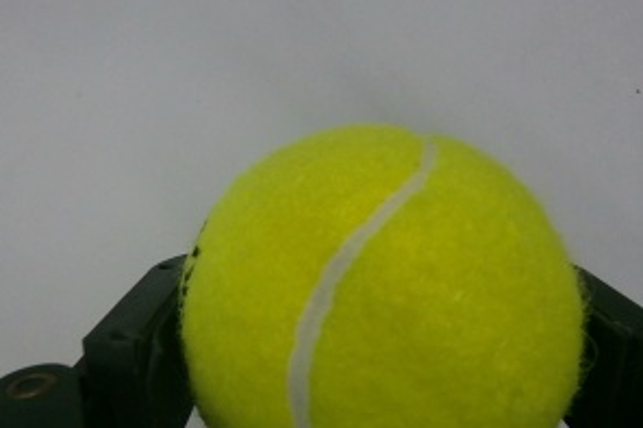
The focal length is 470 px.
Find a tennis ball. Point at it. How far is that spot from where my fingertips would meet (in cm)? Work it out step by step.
Where the fingertips would meet: pixel (360, 283), depth ≈ 11.2 cm
Tennis ball: pixel (383, 305), depth ≈ 5.7 cm
Ahead = object depth − fingertip depth = 5.7 − 11.2 = -5.5 cm
Right of the fingertips ≈ -0.2 cm
Down from the fingertips ≈ -0.1 cm
Distance = √(ahead² + right² + down²) = √((-5.5)² + (-0.2)² + (-0.1)²) = 5.5 cm
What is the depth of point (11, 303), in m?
0.171
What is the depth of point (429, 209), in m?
0.060
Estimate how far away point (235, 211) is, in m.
0.067
